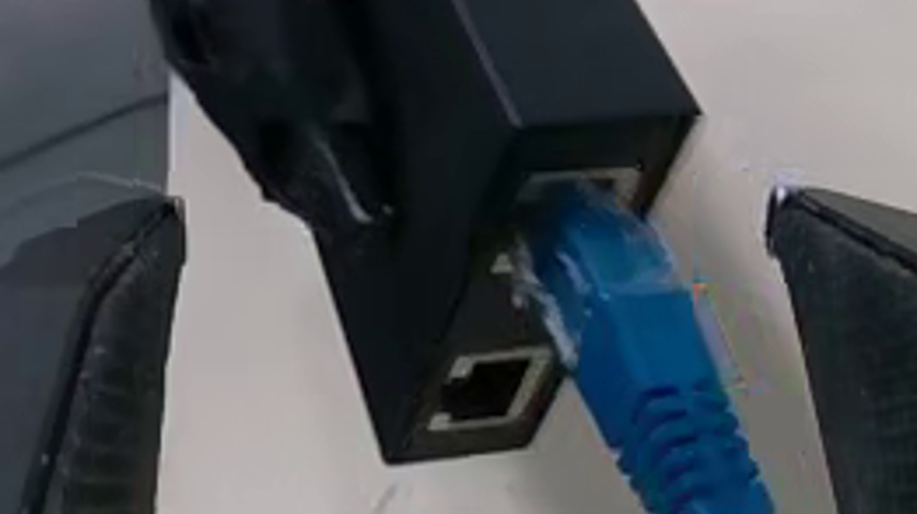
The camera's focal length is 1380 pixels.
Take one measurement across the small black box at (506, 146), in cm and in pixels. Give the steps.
Real size ≈ 2.9 cm
Endpoints: (387, 138), (673, 158)
Size in pixels = √((673 - 387)² + (158 - 138)²) = 287 px
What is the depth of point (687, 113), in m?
0.125
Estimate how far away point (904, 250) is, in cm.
8.4
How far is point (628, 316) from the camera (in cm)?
11.3
